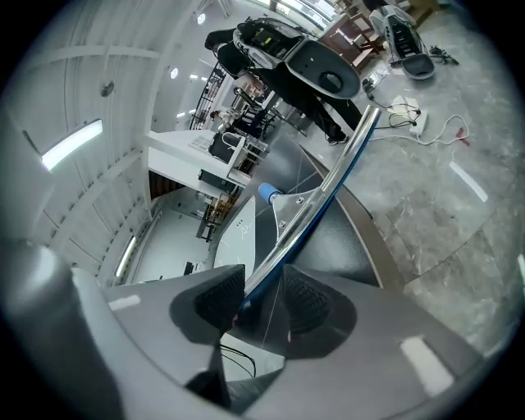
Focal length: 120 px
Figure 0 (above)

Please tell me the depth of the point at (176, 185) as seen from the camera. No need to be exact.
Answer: The depth is 13 ft.
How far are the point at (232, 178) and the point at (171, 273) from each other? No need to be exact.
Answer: Estimated: 13 ft.
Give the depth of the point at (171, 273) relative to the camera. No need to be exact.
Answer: Approximately 11 ft.
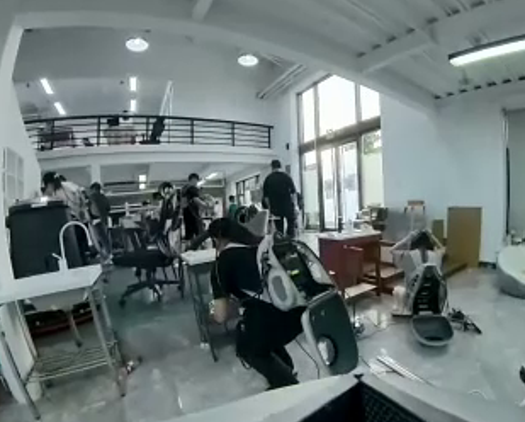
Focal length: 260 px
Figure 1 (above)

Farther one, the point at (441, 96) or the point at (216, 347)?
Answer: Farther: the point at (441, 96)
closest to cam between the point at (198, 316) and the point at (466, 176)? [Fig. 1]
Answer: The point at (198, 316) is closer to the camera.
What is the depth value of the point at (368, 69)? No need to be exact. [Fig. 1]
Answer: About 9 ft.
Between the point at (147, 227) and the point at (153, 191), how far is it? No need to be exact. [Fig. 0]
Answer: My estimate is 5 ft.
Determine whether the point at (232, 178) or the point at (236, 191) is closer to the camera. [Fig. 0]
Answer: That would be the point at (232, 178).
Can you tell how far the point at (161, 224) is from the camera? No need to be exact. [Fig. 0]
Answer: The camera is 13 ft from the point at (161, 224).
